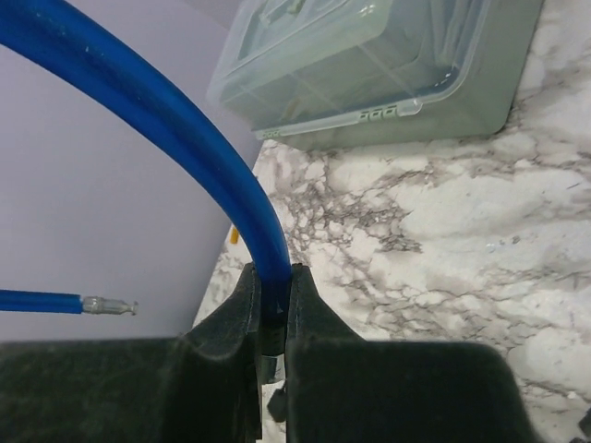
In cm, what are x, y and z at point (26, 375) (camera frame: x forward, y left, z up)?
(3.2, 2.5, -1.4)

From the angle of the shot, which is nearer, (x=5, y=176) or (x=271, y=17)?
(x=271, y=17)

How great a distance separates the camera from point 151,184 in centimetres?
82.8

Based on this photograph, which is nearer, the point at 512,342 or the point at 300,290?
the point at 300,290

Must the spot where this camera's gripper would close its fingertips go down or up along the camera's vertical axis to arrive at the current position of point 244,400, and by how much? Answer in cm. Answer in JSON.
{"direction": "down", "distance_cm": 1.7}

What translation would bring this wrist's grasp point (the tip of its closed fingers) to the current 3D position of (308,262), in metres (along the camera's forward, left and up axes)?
(0.441, -0.023, -0.043)

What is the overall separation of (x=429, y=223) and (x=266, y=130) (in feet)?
1.023

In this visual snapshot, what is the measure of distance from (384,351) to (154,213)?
882 millimetres

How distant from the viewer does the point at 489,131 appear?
383 mm

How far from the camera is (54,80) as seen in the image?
0.701 m

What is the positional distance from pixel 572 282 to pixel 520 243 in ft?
0.180

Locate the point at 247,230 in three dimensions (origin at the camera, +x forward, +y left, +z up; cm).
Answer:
(10.3, 1.4, -0.2)

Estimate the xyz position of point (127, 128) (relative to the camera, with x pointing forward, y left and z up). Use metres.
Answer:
(0.781, 0.370, 0.207)

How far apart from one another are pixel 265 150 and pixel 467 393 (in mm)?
855

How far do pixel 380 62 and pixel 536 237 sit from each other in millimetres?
213

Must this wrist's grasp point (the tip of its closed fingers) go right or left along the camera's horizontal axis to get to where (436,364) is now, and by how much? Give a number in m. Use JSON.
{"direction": "right", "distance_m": 0.018}

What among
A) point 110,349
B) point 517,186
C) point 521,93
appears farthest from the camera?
point 521,93

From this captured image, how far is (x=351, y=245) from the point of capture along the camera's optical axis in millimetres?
523

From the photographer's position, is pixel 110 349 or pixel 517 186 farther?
pixel 517 186

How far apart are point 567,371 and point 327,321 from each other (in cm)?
29.6

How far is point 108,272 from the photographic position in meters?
0.822

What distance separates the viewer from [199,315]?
2.885 ft

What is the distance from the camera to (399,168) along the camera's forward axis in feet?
1.616

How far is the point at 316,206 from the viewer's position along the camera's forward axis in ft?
2.040

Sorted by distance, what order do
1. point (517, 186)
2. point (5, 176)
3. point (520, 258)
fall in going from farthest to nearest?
point (5, 176)
point (517, 186)
point (520, 258)

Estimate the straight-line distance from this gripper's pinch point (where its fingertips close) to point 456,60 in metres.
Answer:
0.270

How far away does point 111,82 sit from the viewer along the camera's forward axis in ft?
0.238
